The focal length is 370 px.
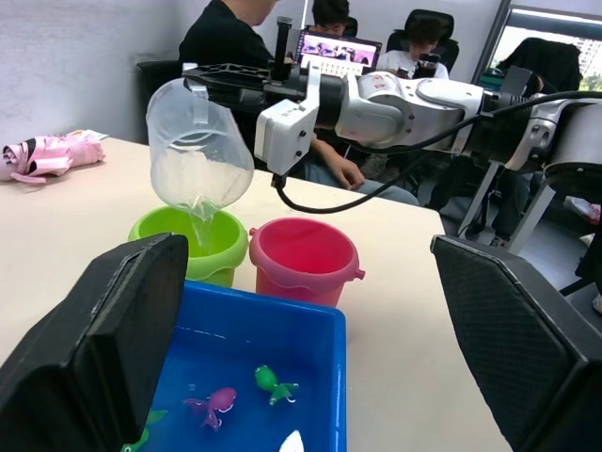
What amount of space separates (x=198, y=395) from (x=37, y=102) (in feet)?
2.549

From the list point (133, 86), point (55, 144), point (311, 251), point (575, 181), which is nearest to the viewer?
point (575, 181)

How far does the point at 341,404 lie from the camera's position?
235mm

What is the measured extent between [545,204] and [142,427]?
1.280 m

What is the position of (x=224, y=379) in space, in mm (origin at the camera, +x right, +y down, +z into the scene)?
(-63, 129, 308)

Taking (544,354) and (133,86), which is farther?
(133,86)

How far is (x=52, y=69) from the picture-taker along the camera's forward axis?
2.566 feet

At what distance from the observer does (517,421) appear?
0.218ft

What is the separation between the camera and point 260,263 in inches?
13.21

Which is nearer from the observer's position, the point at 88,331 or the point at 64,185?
the point at 88,331

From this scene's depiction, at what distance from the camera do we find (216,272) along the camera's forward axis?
321mm

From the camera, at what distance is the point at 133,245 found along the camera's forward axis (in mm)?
80

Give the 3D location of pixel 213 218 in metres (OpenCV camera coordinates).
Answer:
(-0.093, -0.007, 0.401)

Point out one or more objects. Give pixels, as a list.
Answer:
- cup [196, 145]

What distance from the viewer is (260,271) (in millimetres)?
348

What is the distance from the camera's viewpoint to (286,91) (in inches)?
11.12

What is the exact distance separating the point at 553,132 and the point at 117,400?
34.1 cm

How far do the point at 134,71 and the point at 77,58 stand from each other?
0.191 meters
